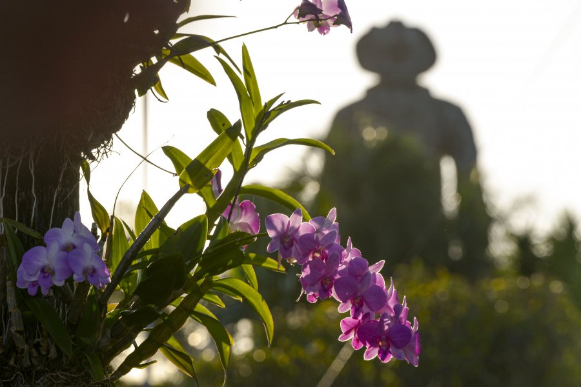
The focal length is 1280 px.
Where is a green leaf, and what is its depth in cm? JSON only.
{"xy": [283, 142], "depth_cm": 184.4}
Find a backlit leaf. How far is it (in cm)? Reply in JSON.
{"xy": [249, 299], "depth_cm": 183.9}
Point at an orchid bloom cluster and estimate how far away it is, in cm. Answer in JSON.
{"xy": [346, 286], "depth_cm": 172.7}
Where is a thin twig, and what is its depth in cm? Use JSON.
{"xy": [139, 244], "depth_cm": 166.8}
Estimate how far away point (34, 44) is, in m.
1.67
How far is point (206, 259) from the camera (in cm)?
174.0
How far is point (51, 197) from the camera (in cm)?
173.4
